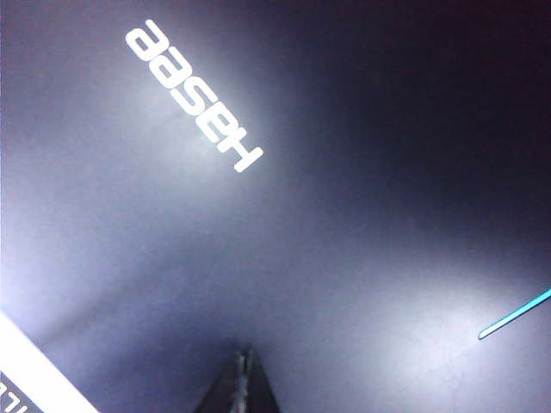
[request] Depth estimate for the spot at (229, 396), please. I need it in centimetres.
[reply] 8.2 centimetres
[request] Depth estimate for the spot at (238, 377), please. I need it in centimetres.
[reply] 8.7 centimetres
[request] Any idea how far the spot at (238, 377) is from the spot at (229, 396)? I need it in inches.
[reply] 0.2 inches
